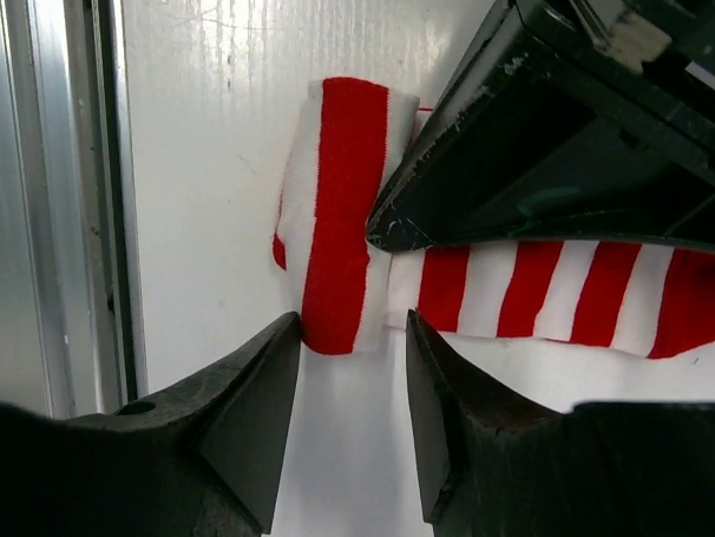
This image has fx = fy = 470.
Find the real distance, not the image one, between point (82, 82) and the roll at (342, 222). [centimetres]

~9.7 cm.

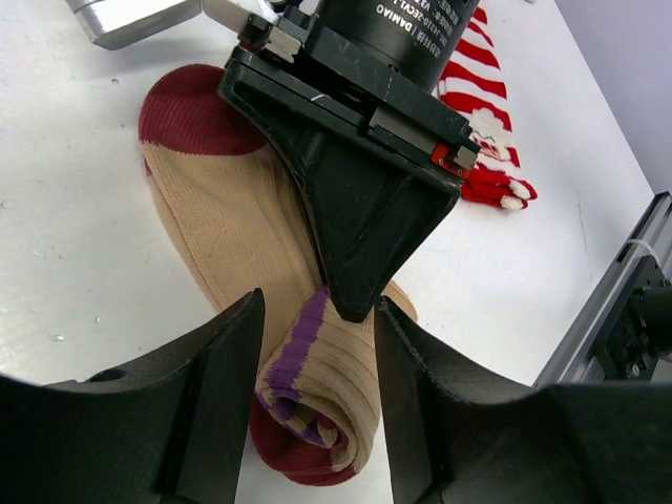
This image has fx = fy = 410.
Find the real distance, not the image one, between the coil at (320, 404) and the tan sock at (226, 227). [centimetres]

~8.9 cm.

